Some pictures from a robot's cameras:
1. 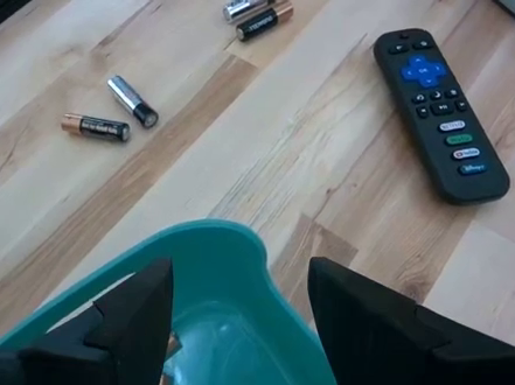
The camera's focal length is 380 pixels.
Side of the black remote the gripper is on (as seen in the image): left
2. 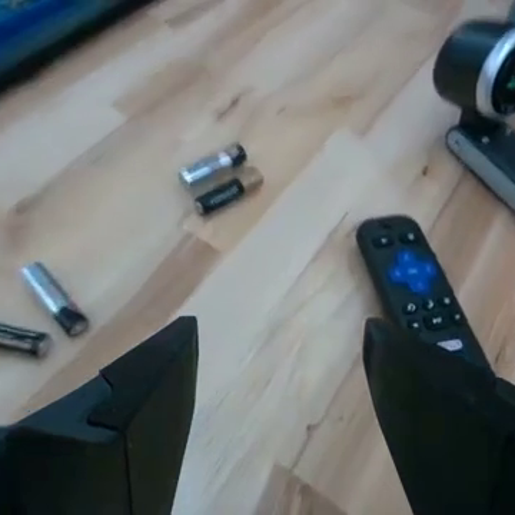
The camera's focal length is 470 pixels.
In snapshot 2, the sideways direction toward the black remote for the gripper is right.
